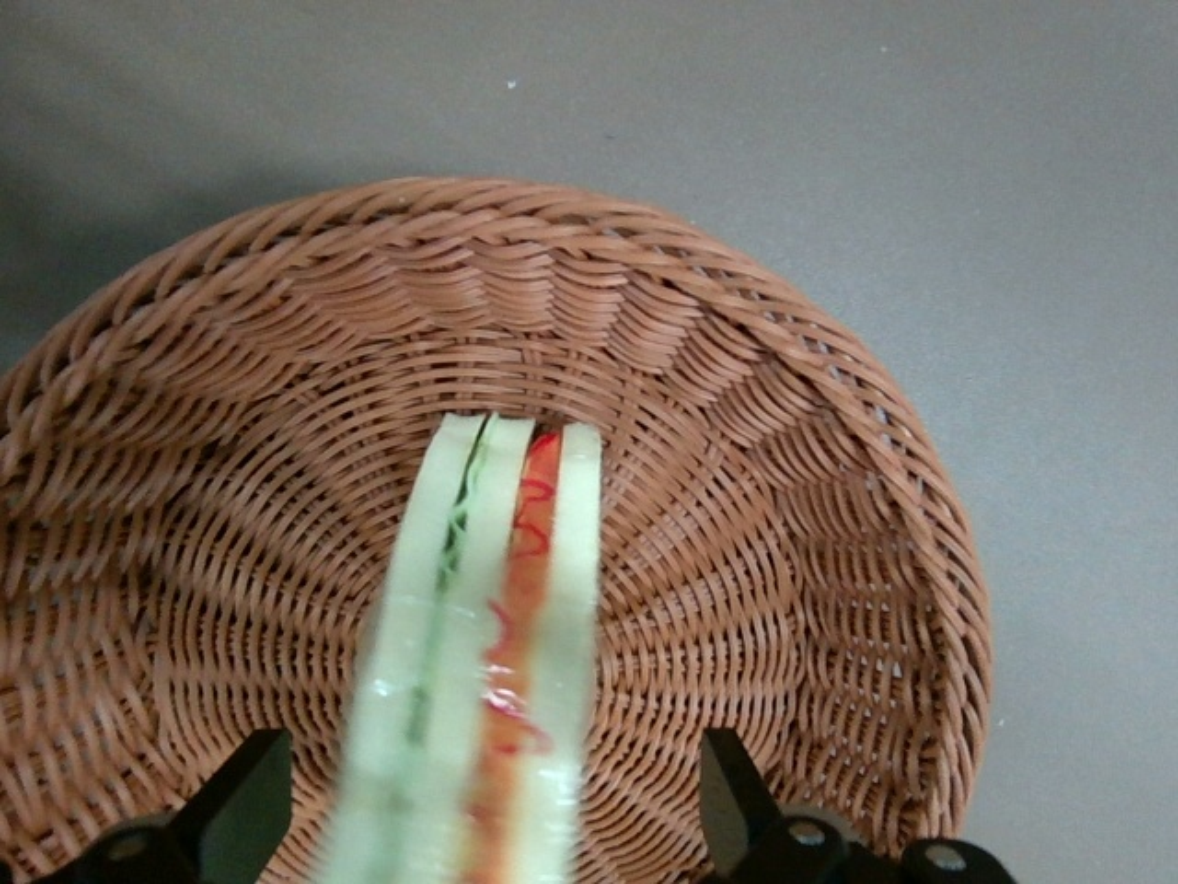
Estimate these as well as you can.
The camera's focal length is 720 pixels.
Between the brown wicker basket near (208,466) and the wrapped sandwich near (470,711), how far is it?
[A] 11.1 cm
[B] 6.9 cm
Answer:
[A] 11.1 cm
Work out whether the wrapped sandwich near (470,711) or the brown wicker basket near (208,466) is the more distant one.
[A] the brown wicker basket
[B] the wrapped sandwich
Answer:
[A] the brown wicker basket
